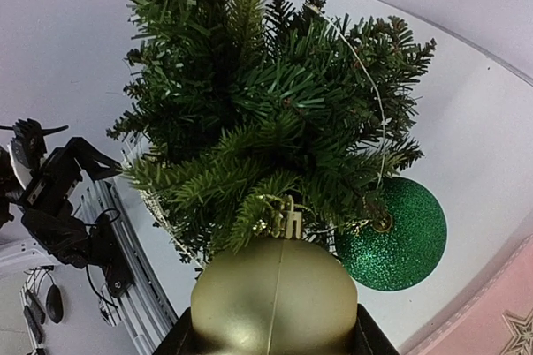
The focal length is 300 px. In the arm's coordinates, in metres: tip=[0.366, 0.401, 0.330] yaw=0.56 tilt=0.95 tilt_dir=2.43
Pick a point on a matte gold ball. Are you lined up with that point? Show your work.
Matte gold ball: at (274, 305)
Spot straight below the gripper: (275, 323)
Error right in the image ~ 0.011 m
Error up in the image ~ 0.008 m
Image right, in the arm's axes = (cos(yaw), sin(yaw)) = (cos(0.56), sin(0.56)) = (0.847, 0.531)
Image up, in the arm's axes = (-sin(yaw), cos(yaw)) = (-0.531, 0.847)
Move = error right * image right + error up * image up = 0.011 * (0.847, 0.531) + 0.008 * (-0.531, 0.847) = (0.005, 0.013) m
New position = tip + move = (0.366, 0.401) + (0.005, 0.013) = (0.371, 0.414) m
Length of the move = sqrt(0.005**2 + 0.013**2) = 0.014 m
Lined up (within 0.02 m)? 0.014 < 0.02, so yes
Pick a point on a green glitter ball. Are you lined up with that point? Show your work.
Green glitter ball: at (390, 260)
Spot straight below the gripper: (275, 323)
Error right in the image ~ 0.038 m
Error up in the image ~ 0.026 m
Image right, in the arm's axes = (cos(yaw), sin(yaw)) = (cos(0.56), sin(0.56)) = (0.847, 0.531)
Image up, in the arm's axes = (-sin(yaw), cos(yaw)) = (-0.531, 0.847)
Move = error right * image right + error up * image up = 0.038 * (0.847, 0.531) + 0.026 * (-0.531, 0.847) = (0.018, 0.042) m
New position = tip + move = (0.366, 0.401) + (0.018, 0.042) = (0.384, 0.443) m
Length of the move = sqrt(0.018**2 + 0.042**2) = 0.046 m
Lined up (within 0.02 m)? 0.046 >= 0.02, so no
